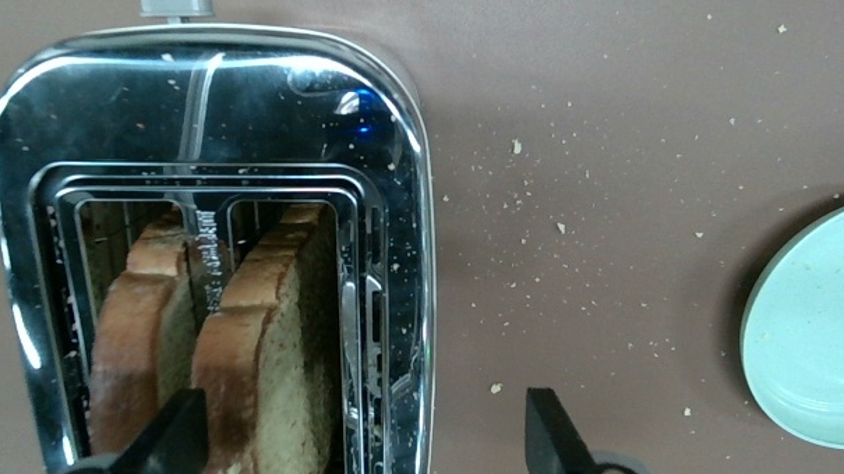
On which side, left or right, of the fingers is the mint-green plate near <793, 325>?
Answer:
right
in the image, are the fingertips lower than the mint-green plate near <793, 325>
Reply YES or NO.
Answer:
YES
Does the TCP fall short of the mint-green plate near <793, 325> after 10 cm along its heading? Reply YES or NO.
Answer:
YES
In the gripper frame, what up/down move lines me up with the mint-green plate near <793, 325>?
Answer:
5.1 cm down
